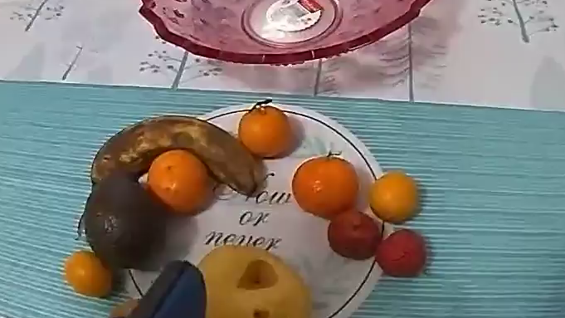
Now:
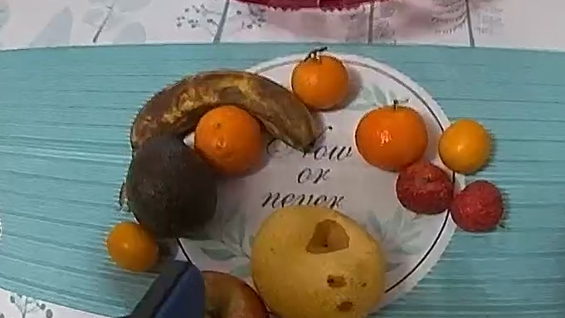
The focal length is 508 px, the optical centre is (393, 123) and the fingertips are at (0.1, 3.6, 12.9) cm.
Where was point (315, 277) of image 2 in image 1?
[244, 310]
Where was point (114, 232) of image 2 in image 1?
[72, 259]
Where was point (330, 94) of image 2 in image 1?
[273, 143]
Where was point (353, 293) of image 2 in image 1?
out of view
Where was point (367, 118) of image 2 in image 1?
[303, 167]
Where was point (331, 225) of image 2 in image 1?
[262, 264]
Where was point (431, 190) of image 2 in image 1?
[358, 237]
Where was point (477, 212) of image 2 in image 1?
[400, 258]
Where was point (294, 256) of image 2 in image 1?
[227, 291]
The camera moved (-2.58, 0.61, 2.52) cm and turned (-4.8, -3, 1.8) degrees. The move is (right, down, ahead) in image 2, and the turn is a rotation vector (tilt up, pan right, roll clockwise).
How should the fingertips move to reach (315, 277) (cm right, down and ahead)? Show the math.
Same point in image 1: (244, 310)
Lens distortion: too large to triangulate
Depth by eye ≈ 23.4 cm
Right of the camera ≈ -3.8 cm
Down from the camera ≈ 7.4 cm
Offset = (right, down, depth) − fingertips = (-3.8, 7.4, 23.4) − (0.1, 3.6, 12.9) = (-3.9, 3.8, 10.5) cm
Is that point where the fingertips would close? no
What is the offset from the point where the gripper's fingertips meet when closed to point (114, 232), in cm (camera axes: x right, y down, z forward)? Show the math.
Same point in image 1: (72, 259)
Lens distortion: too large to triangulate
Depth by eye ≈ 27.4 cm
Right of the camera ≈ -17.2 cm
Down from the camera ≈ 6.7 cm
Offset = (right, down, depth) − fingertips = (-17.2, 6.7, 27.4) − (0.1, 3.6, 12.9) = (-17.3, 3.1, 14.5) cm
Is that point where the fingertips would close? no
